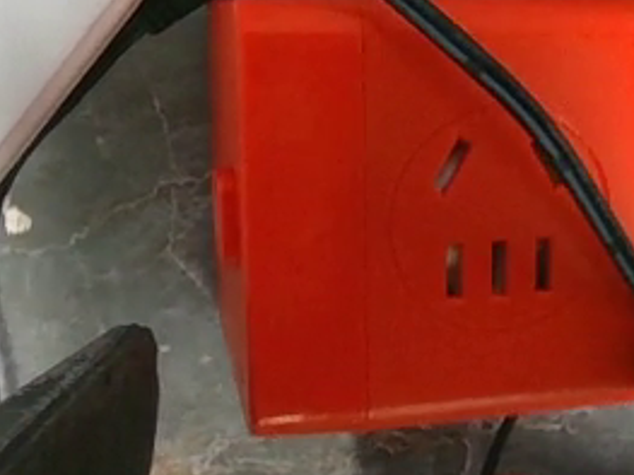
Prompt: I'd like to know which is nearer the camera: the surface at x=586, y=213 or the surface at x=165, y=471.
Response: surface at x=586, y=213

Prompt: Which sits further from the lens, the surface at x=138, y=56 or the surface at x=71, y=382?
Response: surface at x=138, y=56

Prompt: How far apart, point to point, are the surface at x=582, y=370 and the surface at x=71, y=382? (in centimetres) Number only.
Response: 6.8

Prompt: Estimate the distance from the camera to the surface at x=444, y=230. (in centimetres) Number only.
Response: 13.6

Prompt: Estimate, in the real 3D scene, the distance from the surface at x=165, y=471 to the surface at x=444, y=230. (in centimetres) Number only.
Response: 9.1

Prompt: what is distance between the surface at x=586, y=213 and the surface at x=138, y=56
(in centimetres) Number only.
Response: 8.7

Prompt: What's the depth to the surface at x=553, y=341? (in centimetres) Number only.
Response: 14.2

